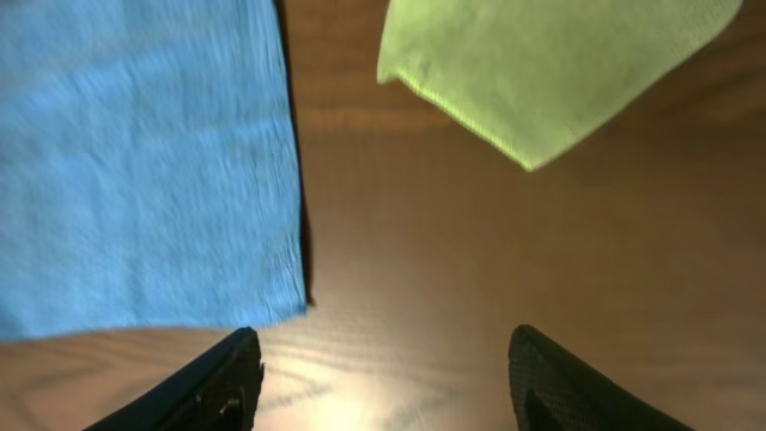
- State the distance between the gripper fingertips and the cloth at pixel (150, 181). Report lengths in cm.
= 28.8
